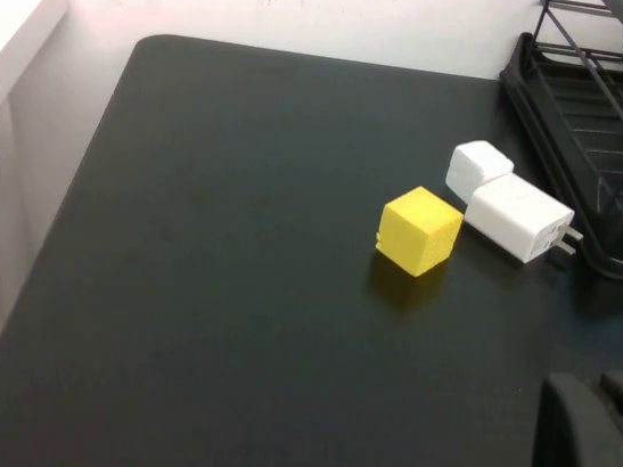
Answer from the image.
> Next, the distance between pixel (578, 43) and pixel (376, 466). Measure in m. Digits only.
0.547
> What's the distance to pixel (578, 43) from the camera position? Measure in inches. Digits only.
27.9
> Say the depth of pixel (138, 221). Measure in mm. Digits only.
446
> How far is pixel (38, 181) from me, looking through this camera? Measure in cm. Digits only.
78.9
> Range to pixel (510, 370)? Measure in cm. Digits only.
38.4
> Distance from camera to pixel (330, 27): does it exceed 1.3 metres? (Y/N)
N
